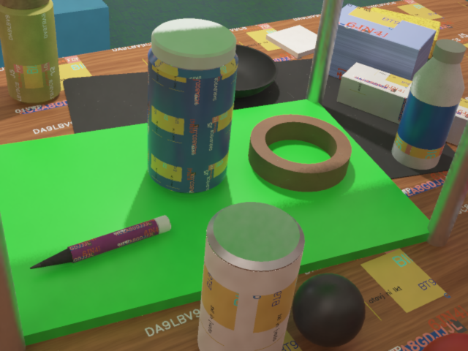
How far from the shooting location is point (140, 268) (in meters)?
0.526

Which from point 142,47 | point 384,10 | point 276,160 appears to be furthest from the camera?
point 384,10

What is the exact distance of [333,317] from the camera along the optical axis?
0.460 meters

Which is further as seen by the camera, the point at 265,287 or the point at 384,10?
the point at 384,10

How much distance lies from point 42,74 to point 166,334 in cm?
36.2

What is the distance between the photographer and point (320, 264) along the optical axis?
21.90 inches

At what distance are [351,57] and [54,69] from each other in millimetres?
375

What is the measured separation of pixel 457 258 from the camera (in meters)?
0.589

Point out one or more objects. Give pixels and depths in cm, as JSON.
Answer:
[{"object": "ball", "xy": [328, 310], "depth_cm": 46.1}, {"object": "jar", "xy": [190, 104], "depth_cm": 53.9}]

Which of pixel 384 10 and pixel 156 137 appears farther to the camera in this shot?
pixel 384 10

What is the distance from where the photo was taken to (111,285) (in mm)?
508

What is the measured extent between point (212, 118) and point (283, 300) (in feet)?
0.647

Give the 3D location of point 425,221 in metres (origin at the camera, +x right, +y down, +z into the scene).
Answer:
(0.186, 0.044, 0.608)

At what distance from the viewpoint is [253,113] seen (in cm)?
73.5

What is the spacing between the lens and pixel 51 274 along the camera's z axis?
51.2 cm

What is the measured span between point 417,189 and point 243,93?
231 millimetres

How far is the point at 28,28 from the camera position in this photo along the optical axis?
0.669 metres

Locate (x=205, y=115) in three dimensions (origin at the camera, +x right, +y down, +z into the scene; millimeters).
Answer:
(-25, -52, 550)
